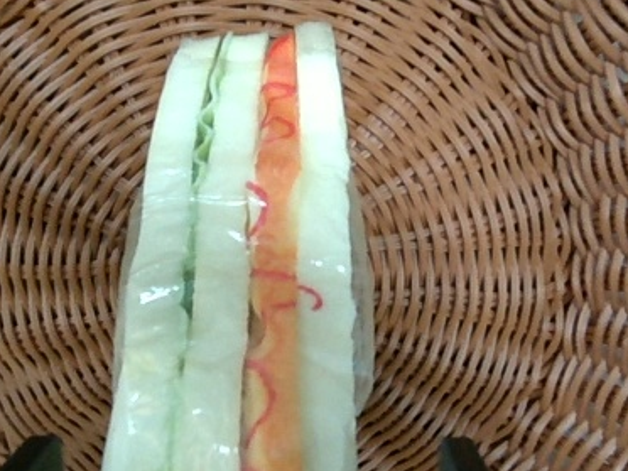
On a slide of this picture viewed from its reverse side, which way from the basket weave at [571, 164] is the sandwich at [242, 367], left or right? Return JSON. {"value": "right"}
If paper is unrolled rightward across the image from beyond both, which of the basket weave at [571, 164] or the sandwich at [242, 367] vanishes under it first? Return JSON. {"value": "the sandwich"}
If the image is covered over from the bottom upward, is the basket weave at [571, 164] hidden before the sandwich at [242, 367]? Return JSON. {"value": "no"}
